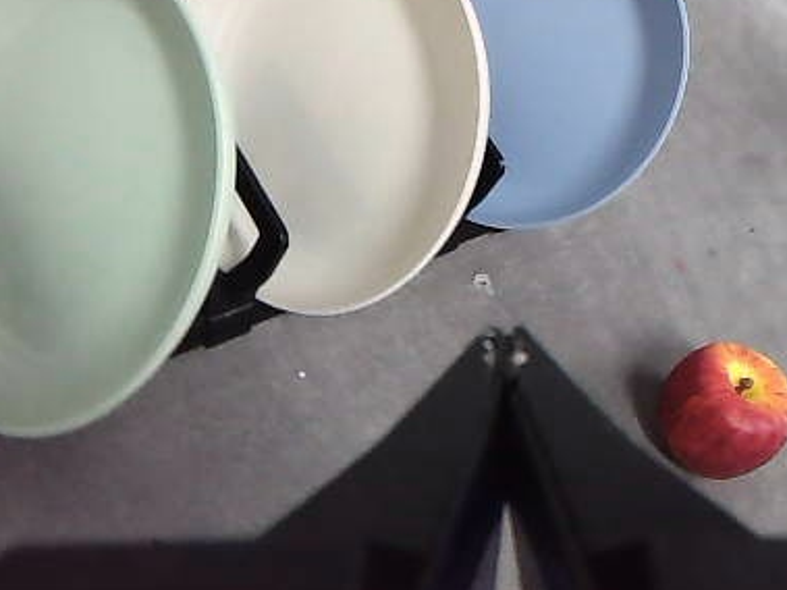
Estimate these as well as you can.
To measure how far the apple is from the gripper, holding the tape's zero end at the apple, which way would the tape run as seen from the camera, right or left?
Left
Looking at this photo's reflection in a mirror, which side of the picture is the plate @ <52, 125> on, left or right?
Right
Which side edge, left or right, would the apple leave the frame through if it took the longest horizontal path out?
Left
